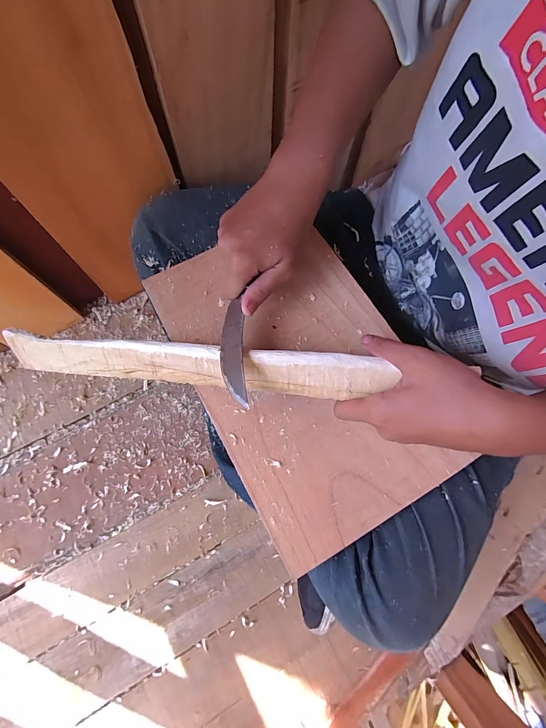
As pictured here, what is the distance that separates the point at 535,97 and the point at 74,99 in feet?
1.162

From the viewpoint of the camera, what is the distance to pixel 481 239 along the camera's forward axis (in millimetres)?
270

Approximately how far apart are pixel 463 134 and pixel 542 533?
21.73 inches

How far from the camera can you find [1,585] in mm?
474

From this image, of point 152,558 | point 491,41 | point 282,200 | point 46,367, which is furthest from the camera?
point 152,558

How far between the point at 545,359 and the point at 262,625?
47.7 centimetres

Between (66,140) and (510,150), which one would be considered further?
(66,140)

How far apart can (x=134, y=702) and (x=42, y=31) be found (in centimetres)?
71.8

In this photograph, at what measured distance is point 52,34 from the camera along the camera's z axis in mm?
266

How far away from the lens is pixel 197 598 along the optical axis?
47.5 centimetres

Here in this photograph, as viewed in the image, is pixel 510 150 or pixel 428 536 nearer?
pixel 510 150

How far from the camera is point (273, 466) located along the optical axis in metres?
0.312

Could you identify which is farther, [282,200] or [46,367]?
[46,367]

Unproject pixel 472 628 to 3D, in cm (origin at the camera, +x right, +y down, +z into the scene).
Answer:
(26.5, 35.0, 44.5)

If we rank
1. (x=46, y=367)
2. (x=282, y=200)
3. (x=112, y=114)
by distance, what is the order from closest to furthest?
(x=282, y=200) → (x=112, y=114) → (x=46, y=367)

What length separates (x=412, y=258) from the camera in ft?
1.167

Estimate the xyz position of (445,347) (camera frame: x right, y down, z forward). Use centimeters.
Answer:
(17.4, -1.7, 34.1)

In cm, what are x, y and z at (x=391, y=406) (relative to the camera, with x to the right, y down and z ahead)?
(9.4, 3.4, 26.9)

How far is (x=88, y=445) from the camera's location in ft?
1.726

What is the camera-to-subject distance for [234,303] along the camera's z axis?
0.321 m

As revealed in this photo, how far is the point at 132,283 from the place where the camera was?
567mm

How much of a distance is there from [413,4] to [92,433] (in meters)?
0.601
